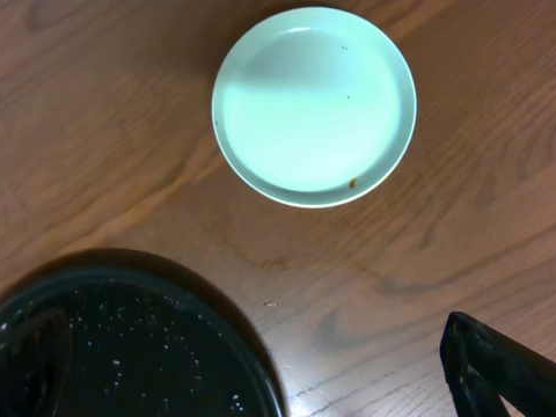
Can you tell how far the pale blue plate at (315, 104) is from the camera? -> The pale blue plate at (315, 104) has a depth from the camera of 37.1 cm.
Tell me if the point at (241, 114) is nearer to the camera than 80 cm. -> Yes.
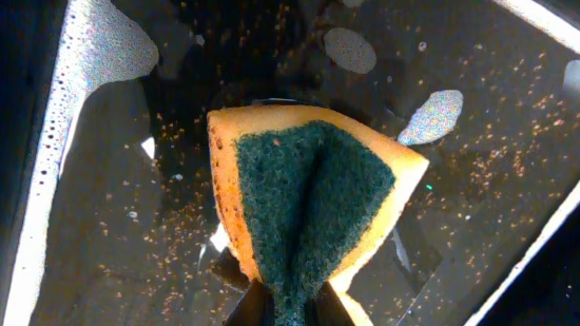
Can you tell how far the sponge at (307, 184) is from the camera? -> The sponge at (307, 184) has a depth from the camera of 8.4 cm.
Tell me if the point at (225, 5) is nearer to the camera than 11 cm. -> Yes.
